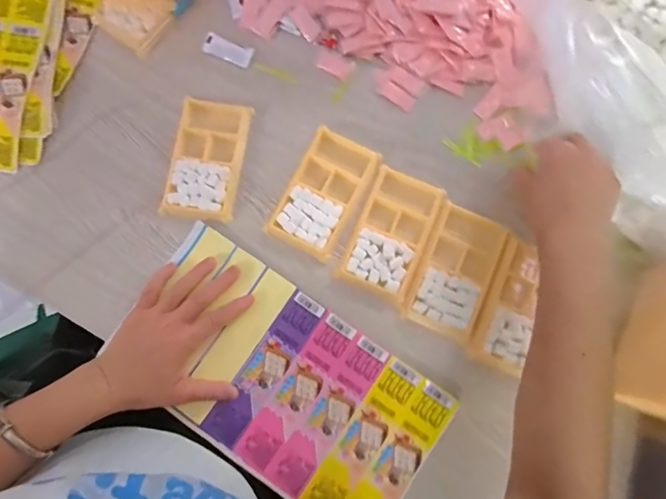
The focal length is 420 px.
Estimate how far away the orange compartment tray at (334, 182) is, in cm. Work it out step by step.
Edges: (352, 141), (296, 247)
Real size ≈ 13.2 cm
Size in the image = sqrt((352 - 296)^2 + (247 - 141)^2) = 120 px
Distance = focal length * real size / size in the image = 420 * 13.2 / 120 = 46.2 cm
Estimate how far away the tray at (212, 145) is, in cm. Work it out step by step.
Edges: (219, 102), (194, 218)
Real size ≈ 12.8 cm
Size in the image = sqrt((219 - 194)^2 + (218 - 102)^2) = 119 px
Distance = focal length * real size / size in the image = 420 * 12.8 / 119 = 45.2 cm
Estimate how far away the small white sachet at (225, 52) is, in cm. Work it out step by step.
Edges: (204, 41), (251, 59)
Real size ≈ 5.8 cm
Size in the image = sqrt((251 - 204)^2 + (59 - 41)^2) = 50 px
Distance = focal length * real size / size in the image = 420 * 5.8 / 50 = 48.7 cm
